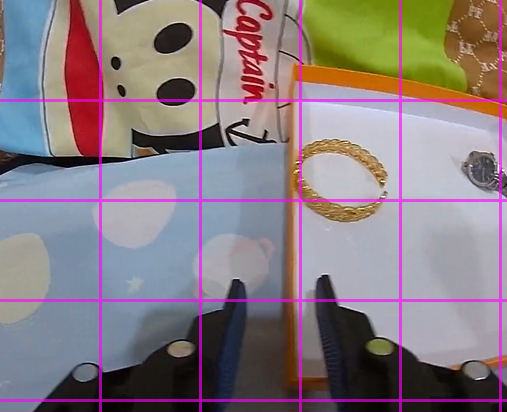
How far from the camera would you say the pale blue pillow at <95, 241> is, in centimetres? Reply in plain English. Seen from the camera, the pale blue pillow at <95, 241> lies at a depth of 15.4 cm.
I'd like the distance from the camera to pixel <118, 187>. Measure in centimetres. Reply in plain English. Pixel <118, 187> lies at roughly 17.6 cm from the camera.
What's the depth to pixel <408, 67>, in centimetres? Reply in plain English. Along the camera's viewing axis, pixel <408, 67> is 22.3 cm out.
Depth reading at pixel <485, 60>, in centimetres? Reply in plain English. From where the picture was taken, pixel <485, 60> is about 22.3 cm away.
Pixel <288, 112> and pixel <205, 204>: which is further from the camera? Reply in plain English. Between pixel <288, 112> and pixel <205, 204>, the greater distance from the camera belongs to pixel <288, 112>.
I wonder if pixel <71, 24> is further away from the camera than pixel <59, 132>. no
